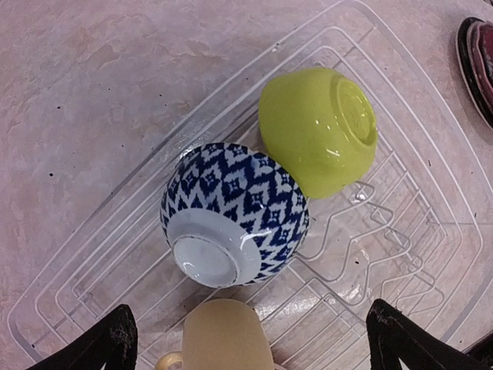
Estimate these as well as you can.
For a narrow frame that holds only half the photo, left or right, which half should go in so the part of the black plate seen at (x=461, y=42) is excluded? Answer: Left
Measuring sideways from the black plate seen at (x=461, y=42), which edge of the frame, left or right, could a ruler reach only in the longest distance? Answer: Left
